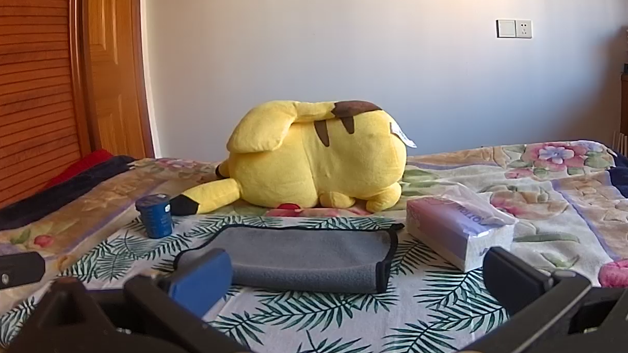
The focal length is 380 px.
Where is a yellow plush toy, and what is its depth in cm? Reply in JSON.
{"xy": [304, 154], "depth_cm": 75.7}
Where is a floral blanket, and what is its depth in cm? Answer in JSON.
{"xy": [576, 222], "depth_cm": 59.8}
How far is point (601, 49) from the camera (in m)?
1.49
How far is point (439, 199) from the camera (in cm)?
55.4
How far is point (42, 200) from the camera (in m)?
0.65
